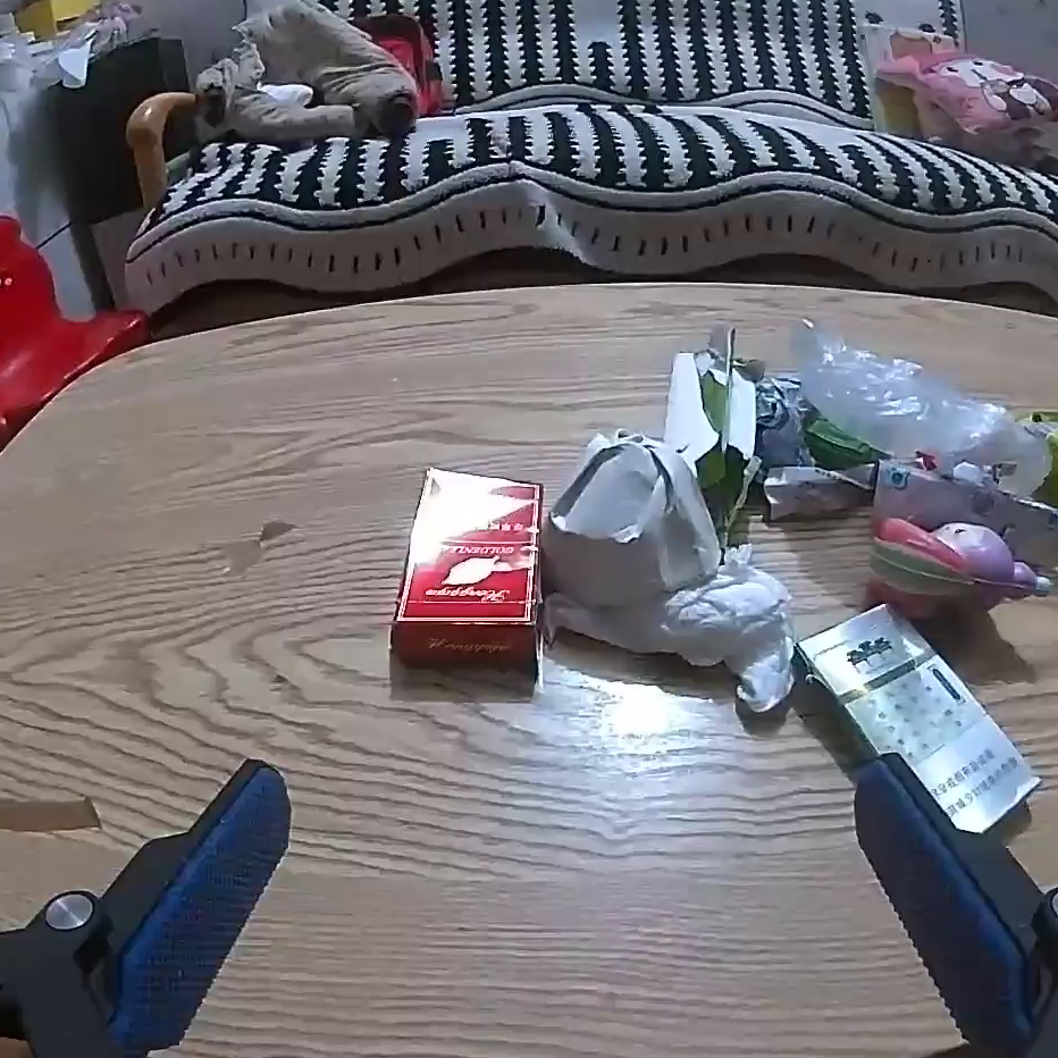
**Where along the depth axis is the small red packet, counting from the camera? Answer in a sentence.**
From the viewpoint of this photo, the small red packet is 27.0 cm away.

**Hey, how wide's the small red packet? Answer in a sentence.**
Edge to edge, the small red packet spans 5.4 cm.

